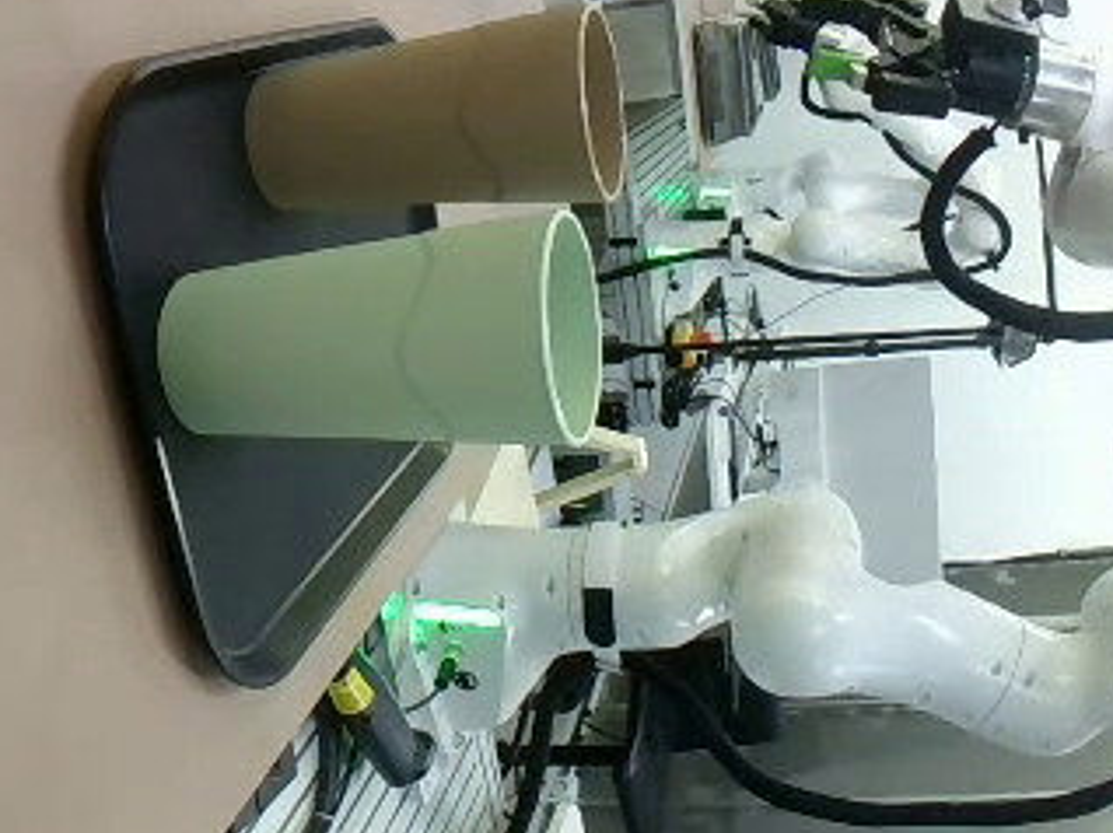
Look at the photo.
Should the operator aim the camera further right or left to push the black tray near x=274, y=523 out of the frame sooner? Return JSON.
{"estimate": "right"}
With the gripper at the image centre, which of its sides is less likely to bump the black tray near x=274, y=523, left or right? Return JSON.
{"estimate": "right"}
